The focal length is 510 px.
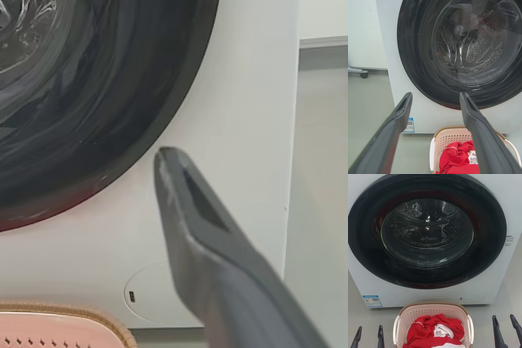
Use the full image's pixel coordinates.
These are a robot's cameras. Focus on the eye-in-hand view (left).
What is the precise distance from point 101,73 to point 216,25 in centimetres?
9.7

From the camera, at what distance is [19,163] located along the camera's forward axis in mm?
442

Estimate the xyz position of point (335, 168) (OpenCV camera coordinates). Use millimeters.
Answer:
(263, -11, 912)

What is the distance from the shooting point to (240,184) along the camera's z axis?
0.503 m

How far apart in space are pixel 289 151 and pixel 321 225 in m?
0.353

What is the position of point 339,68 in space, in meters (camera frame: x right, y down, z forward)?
(0.355, -0.234, 1.195)

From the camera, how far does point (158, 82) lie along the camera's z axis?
1.349ft

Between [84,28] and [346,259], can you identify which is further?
[346,259]

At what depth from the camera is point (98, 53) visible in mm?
405

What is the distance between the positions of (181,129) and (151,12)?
0.114 m

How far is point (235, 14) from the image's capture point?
0.402m

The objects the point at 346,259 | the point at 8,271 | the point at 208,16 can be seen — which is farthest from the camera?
the point at 346,259

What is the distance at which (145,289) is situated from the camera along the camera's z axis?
0.578m

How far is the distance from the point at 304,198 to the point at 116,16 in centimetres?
54.5

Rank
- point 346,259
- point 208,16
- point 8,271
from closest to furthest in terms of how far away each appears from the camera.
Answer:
point 208,16 < point 8,271 < point 346,259

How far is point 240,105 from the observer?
1.480 feet

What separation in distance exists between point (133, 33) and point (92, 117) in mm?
80

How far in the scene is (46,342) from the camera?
50.1 centimetres

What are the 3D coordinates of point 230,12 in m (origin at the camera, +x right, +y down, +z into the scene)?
(0.042, -0.125, 0.400)

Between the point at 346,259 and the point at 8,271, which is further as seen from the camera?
the point at 346,259

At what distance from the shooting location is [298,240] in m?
0.779

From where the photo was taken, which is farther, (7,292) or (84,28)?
(7,292)

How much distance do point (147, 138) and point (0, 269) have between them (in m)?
0.236
